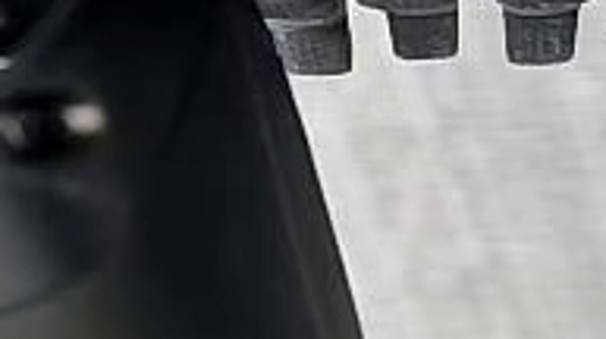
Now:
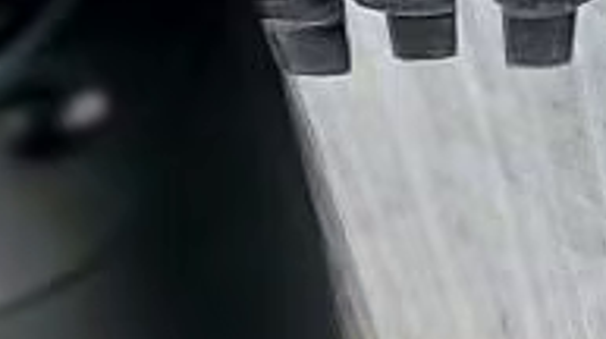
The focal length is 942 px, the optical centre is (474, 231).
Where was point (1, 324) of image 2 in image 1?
on the gripper
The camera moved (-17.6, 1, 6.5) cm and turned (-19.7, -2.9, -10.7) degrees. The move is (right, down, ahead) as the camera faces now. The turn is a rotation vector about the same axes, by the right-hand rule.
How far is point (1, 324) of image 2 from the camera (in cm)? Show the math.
Match in image 1: it moves with the camera, so can't triangulate
Depth by eye ≈ 5.1 cm
